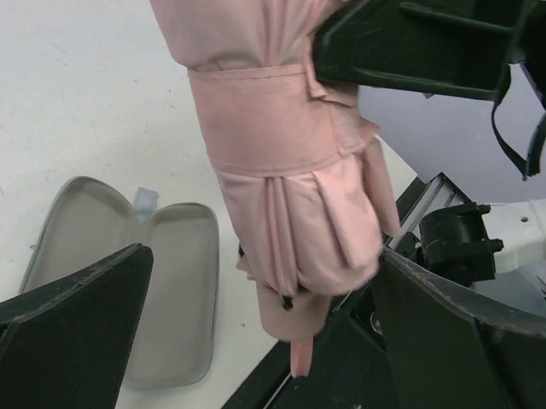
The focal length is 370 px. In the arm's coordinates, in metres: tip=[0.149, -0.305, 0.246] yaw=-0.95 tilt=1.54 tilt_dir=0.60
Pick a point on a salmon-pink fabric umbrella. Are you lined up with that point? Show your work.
Salmon-pink fabric umbrella: pixel (295, 151)
Going straight down, the gripper lands at: (257, 251)
Gap right in the picture ≈ -0.015 m (measured in the arm's xy plane; from this camera angle, the point appears right of the landing spot)
Gap up in the picture ≈ 0.000 m
Picture right, in the arm's axes = (cos(yaw), sin(yaw)) = (cos(-0.95), sin(-0.95)) = (0.582, -0.813)
Picture up, in the arm's axes = (-sin(yaw), cos(yaw)) = (0.813, 0.582)
Move = gap right × picture right + gap up × picture up = -0.015 × (0.582, -0.813) + 0.000 × (0.813, 0.582) = (-0.009, 0.012) m
Goal = tip + move = (0.149, -0.305) + (-0.009, 0.012) = (0.140, -0.293) m
Length of the move = √((-0.009)² + 0.012²) = 0.015 m
Lined up (within 0.02 m)? 0.015 < 0.02, so yes
